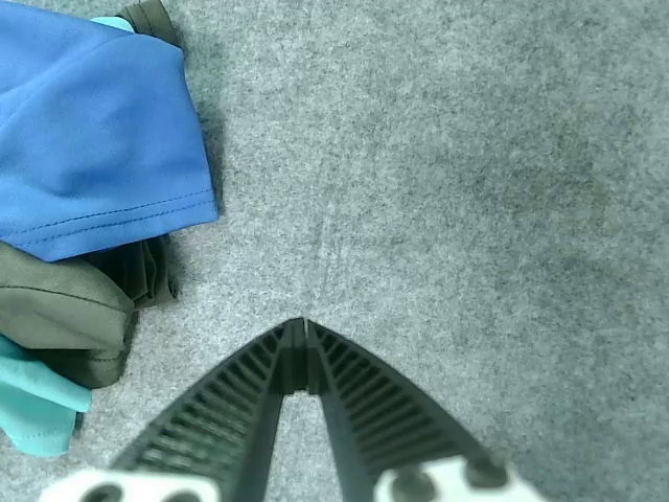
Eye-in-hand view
What depth would a depth sensor at the camera report for pixel (156, 429)?
Around 90 mm.

how about pixel (42, 242), is it farther than 100 mm from the camera
(Y/N)
Y

Compute the norm of the vector from pixel (525, 50) to pixel (58, 355).
Straight line: 285 mm.

Give me the depth of pixel (593, 433).
It's 254 mm away.

Which lies at a shorter distance from the camera: pixel (441, 36) or pixel (51, 160)?
Going with pixel (51, 160).

Find the depth of pixel (58, 355).
It's about 240 mm away.

How far from pixel (51, 160) is pixel (593, 433)?
That's roughly 303 mm.

